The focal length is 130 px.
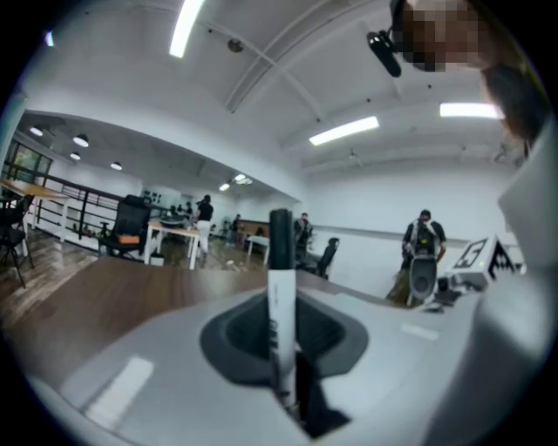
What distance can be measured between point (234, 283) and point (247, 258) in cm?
364.4

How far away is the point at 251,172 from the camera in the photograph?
9.186 ft

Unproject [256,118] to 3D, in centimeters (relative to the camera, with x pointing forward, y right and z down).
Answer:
(247.5, -53.0, -236.7)

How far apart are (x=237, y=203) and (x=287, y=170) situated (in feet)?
10.964

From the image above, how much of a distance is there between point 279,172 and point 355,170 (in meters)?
1.970

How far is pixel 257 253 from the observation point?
4833 millimetres

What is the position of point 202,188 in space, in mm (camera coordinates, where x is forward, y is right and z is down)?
(5641, -3705, -1635)

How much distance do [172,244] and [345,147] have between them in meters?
5.363

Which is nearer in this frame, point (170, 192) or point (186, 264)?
point (186, 264)

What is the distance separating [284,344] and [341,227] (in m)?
3.290

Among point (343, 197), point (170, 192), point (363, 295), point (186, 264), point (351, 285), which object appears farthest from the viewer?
point (170, 192)

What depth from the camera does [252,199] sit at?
228.45 inches

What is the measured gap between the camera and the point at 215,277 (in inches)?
20.77

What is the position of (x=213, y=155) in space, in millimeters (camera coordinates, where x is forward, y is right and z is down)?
(2220, -1299, -1306)

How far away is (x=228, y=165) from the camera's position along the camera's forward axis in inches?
96.47

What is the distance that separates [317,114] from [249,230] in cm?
480.5

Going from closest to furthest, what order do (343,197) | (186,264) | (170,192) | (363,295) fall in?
(363,295) → (186,264) → (343,197) → (170,192)

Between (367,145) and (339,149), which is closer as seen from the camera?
(367,145)

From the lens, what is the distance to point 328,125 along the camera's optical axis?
2200mm

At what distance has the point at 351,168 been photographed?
3.031 m

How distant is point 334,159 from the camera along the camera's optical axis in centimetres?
297.4

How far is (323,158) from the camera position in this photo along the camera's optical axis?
10.578ft

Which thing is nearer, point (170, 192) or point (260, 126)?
point (260, 126)
